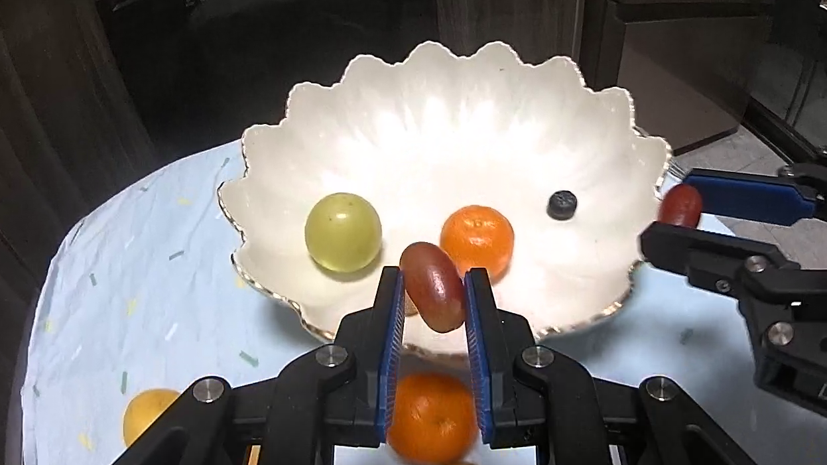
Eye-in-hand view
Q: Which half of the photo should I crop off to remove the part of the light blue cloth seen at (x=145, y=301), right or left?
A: Left.
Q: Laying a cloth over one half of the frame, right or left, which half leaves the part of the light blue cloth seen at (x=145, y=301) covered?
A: Left.
